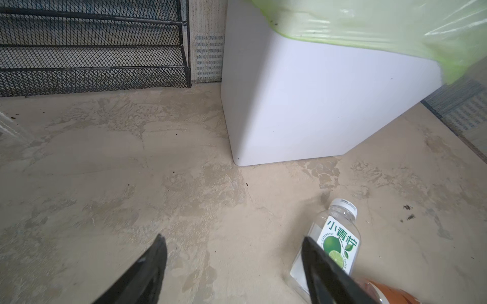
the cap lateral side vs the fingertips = right
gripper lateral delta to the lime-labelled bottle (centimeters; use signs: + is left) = -15.3
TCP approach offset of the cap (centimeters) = 15.3
